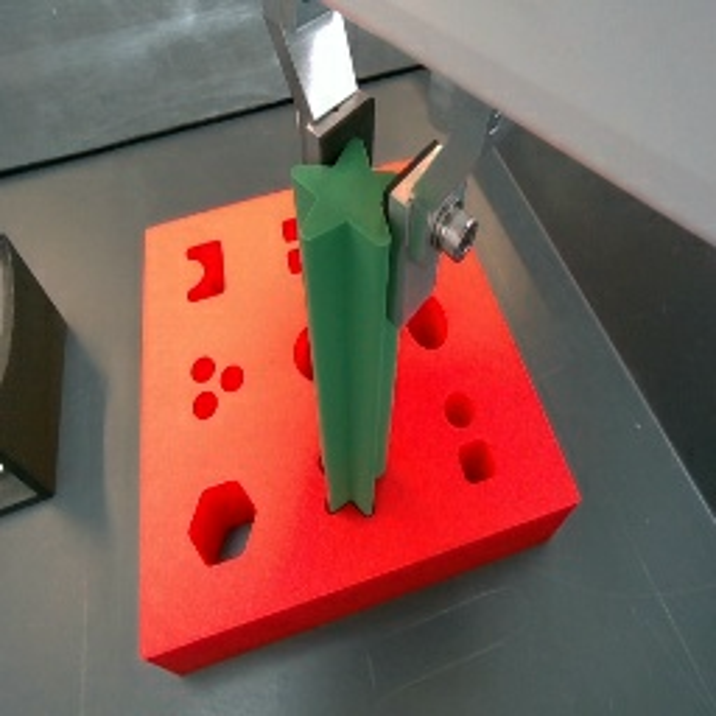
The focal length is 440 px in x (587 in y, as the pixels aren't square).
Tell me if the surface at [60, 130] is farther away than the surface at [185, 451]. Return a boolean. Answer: true
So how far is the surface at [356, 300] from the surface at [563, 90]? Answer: The distance is about 3 in.
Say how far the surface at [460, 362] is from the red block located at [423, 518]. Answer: Straight line: 3 in.
